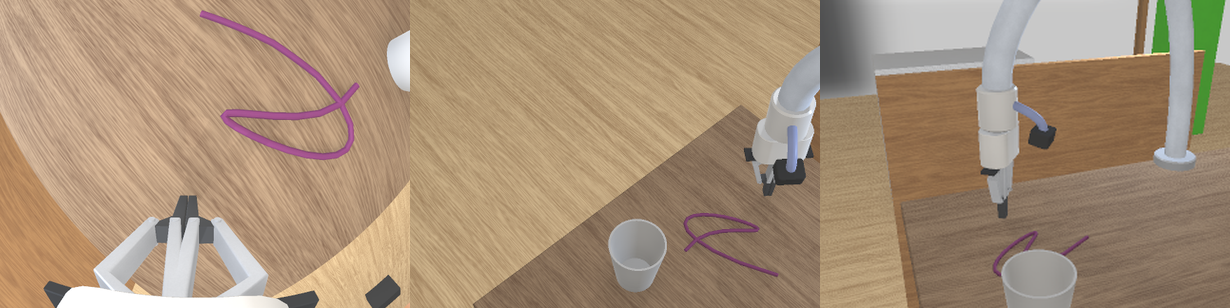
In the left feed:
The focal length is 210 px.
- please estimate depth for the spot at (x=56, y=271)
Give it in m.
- About 0.31 meters from the camera.
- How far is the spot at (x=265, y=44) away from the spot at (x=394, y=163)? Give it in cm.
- 19 centimeters
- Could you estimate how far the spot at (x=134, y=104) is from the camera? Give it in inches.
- The depth is 6 inches.
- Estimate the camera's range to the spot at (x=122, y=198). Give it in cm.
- The camera is 17 centimeters from the spot at (x=122, y=198).
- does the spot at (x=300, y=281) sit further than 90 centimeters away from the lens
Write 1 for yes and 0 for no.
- 1
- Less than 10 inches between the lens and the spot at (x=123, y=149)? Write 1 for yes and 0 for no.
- 1
